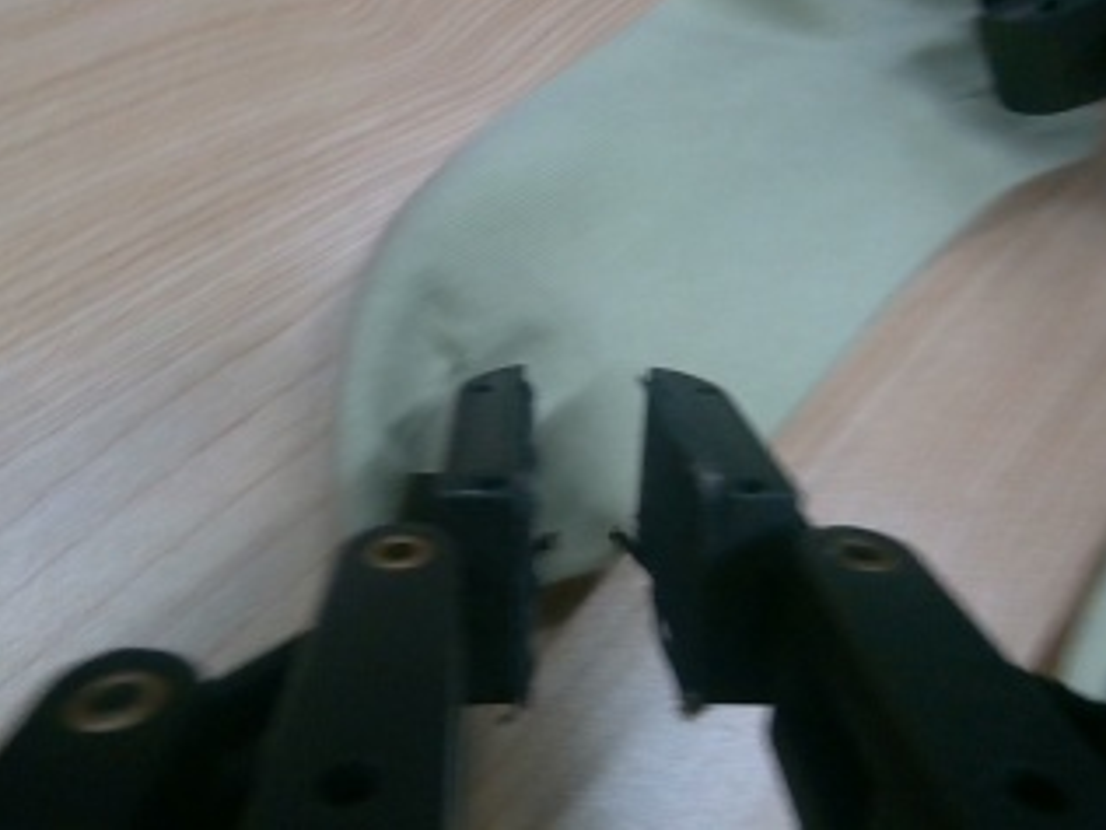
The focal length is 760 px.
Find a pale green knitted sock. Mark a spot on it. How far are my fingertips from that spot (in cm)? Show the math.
Where the fingertips would meet: pixel (579, 460), depth ≈ 11.4 cm
Pale green knitted sock: pixel (680, 222), depth ≈ 14.2 cm
Forward = object depth - fingertip depth = 14.2 - 11.4 = 2.8 cm
Right of the fingertips ≈ 2.1 cm
Down from the fingertips ≈ -4.3 cm
Total distance = sqrt(forward^2 + right^2 + down^2) = sqrt(2.8^2 + 2.1^2 + (-4.3)^2) = 5.5 cm
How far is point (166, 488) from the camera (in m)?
0.11
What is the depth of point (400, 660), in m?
0.06
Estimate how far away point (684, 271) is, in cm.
13.8
